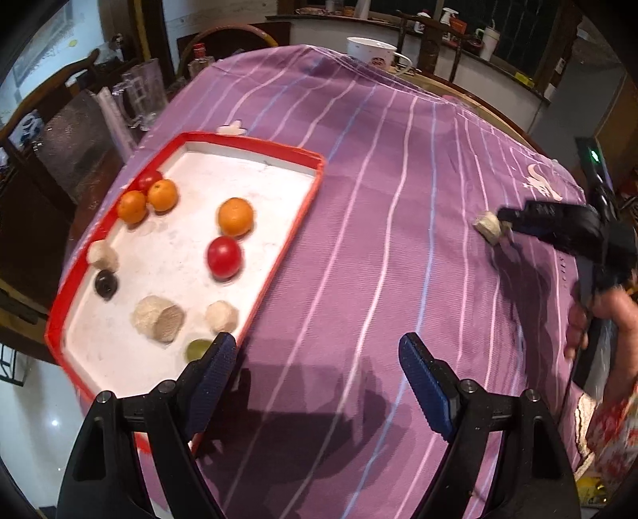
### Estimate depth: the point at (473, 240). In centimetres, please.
23.0 cm

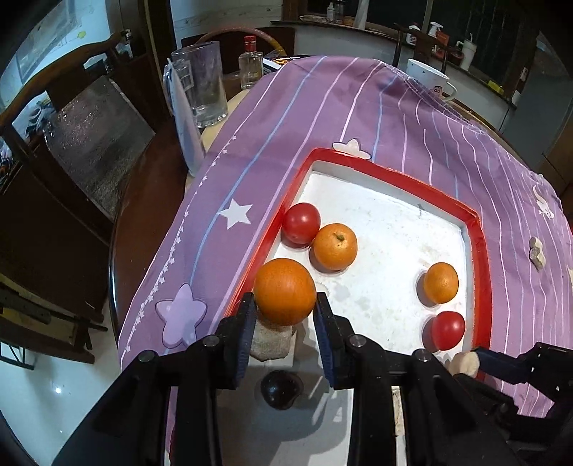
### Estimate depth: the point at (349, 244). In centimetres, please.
15.1 cm

